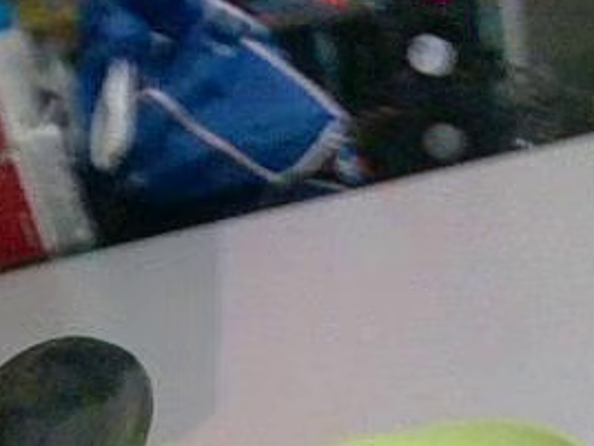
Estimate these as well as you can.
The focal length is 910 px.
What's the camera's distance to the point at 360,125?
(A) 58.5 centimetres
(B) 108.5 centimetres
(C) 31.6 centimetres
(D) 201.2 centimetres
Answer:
(B) 108.5 centimetres
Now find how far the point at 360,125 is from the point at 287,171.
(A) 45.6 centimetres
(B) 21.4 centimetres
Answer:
(B) 21.4 centimetres
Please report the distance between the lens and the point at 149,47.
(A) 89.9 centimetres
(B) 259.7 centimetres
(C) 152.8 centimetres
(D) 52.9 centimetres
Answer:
(A) 89.9 centimetres
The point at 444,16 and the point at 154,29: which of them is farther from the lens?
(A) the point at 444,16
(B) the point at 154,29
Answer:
(A) the point at 444,16
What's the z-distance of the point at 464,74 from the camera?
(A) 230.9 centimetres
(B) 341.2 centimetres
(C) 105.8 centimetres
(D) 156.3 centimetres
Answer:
(C) 105.8 centimetres
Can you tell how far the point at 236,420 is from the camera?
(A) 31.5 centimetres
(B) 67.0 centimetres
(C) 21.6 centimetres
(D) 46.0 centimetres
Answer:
(D) 46.0 centimetres
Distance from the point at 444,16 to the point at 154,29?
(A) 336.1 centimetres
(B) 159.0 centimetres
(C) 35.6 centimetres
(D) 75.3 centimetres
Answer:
(C) 35.6 centimetres
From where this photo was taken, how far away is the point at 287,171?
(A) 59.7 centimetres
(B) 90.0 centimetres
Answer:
(B) 90.0 centimetres
